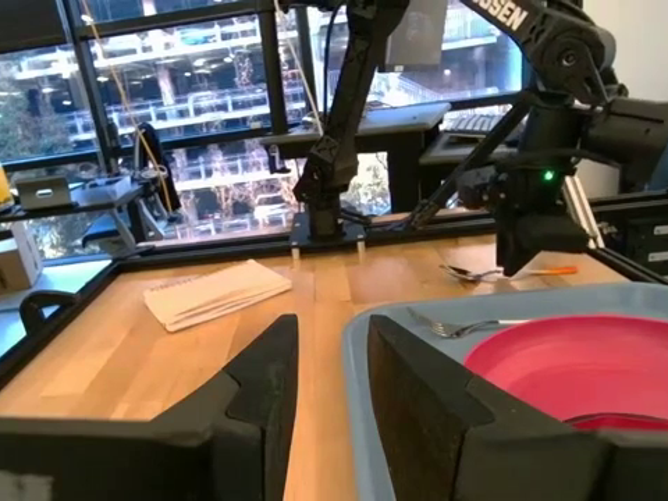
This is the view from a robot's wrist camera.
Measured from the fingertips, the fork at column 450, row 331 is 41.1 cm away.
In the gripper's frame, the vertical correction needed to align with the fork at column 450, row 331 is 18.7 cm down.
